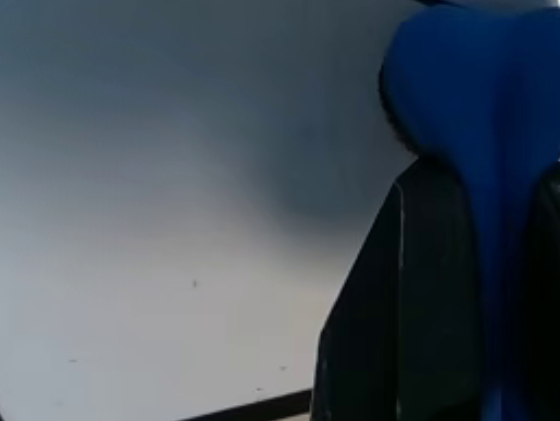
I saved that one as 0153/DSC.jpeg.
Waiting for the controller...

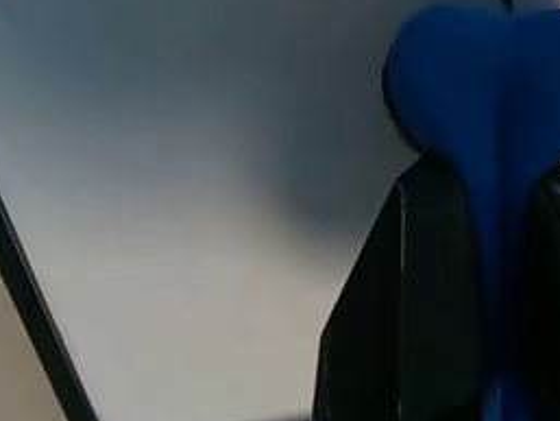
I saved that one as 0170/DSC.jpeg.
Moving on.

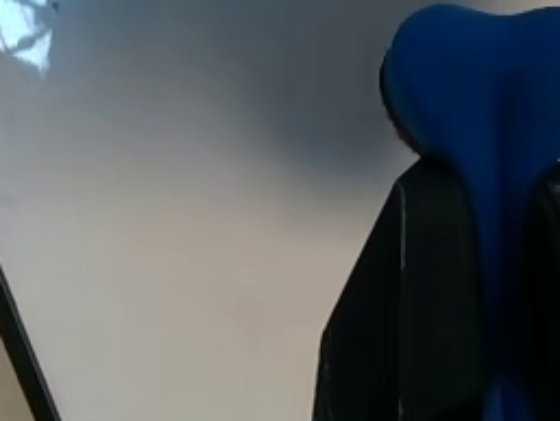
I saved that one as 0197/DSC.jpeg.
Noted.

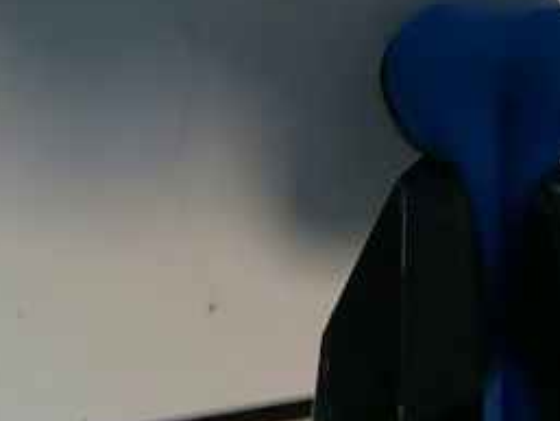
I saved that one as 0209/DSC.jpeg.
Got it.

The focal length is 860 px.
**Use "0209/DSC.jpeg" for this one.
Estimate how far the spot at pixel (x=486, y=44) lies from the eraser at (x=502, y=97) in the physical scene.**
0.3 inches

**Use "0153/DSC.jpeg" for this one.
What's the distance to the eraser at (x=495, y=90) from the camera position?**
4.4 inches

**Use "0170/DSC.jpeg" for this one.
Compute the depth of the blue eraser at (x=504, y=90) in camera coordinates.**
4.4 inches

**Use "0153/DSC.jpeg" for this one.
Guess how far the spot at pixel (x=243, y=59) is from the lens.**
5.9 inches

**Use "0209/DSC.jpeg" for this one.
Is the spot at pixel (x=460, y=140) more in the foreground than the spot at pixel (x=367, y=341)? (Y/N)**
N

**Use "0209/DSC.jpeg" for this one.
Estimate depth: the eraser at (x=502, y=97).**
4.3 inches

